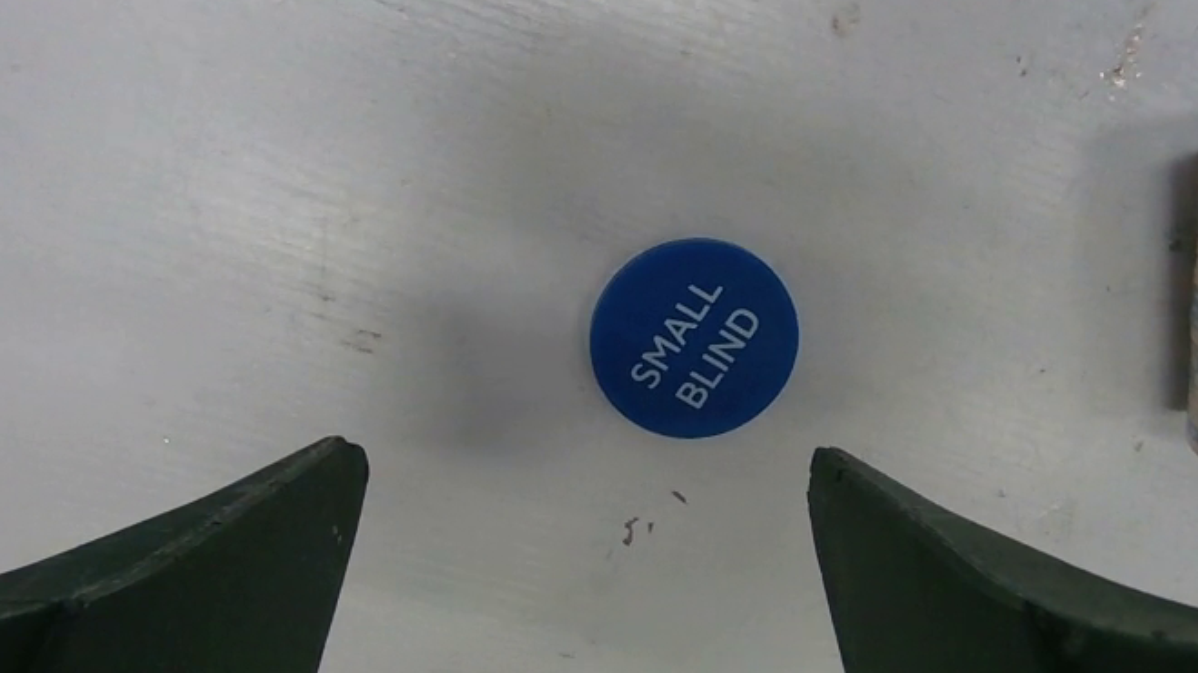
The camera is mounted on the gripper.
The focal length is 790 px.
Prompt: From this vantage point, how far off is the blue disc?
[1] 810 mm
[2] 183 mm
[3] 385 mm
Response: 2

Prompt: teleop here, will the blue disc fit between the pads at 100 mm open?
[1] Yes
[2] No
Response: 1

